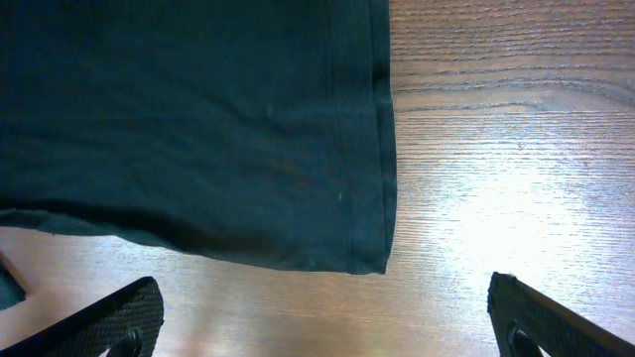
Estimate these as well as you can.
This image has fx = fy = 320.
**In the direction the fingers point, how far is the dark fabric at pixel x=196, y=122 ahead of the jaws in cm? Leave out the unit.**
12.4

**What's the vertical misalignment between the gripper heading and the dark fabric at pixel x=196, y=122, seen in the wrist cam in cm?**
up by 1.9

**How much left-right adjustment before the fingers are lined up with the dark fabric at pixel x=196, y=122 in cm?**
left by 7.4

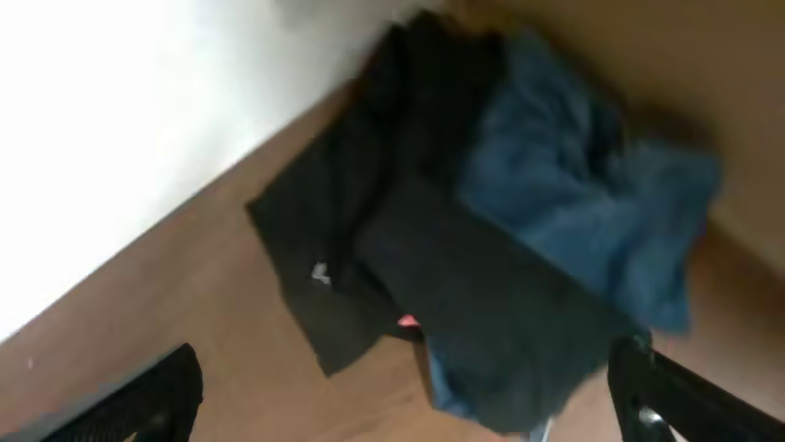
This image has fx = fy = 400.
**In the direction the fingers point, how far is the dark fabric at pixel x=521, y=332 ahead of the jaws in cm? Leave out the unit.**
20.7

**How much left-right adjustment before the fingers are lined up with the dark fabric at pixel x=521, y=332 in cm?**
right by 11.6

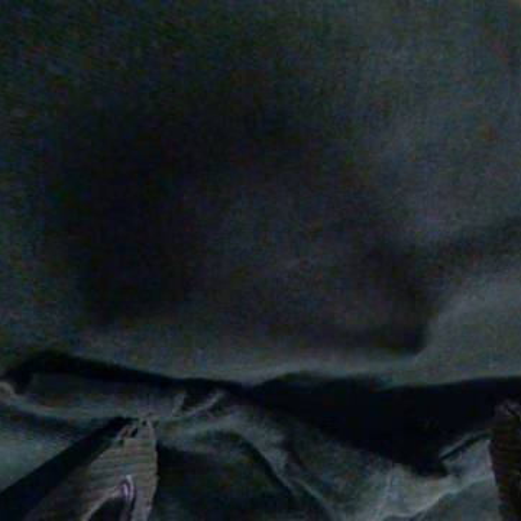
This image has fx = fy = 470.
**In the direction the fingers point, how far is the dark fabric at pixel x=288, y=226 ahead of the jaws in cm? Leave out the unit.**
1.8

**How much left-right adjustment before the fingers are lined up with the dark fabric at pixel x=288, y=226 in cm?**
left by 0.6

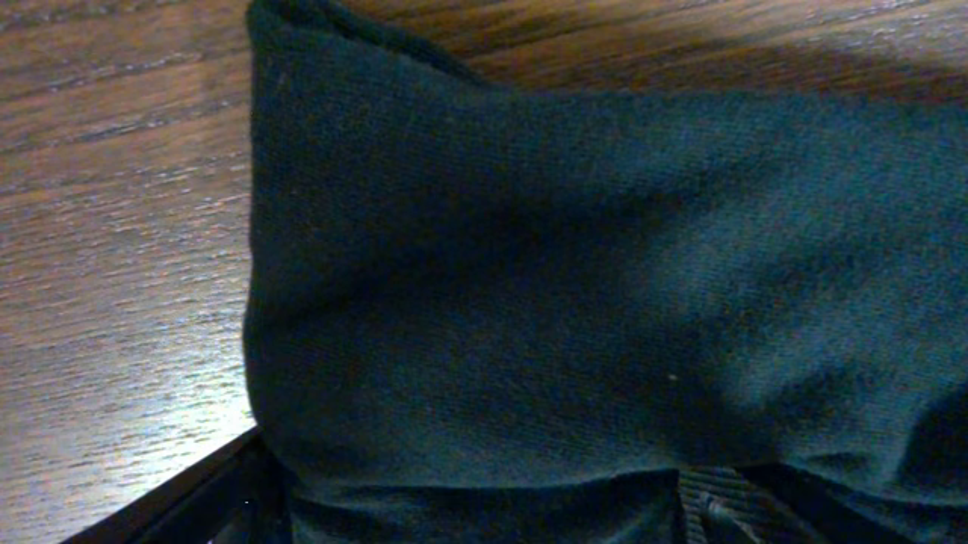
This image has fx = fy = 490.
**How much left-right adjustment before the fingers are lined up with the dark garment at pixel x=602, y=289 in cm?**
right by 1.9

